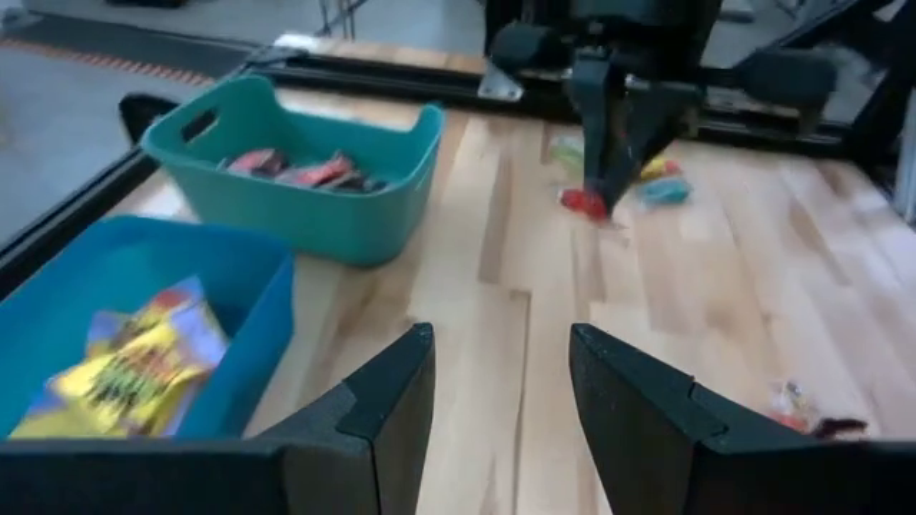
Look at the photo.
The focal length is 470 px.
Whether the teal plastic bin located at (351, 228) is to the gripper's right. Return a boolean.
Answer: false
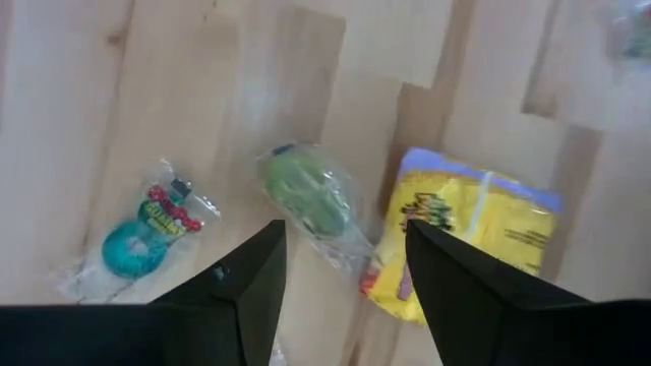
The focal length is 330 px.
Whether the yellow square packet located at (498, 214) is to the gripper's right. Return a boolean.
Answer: true
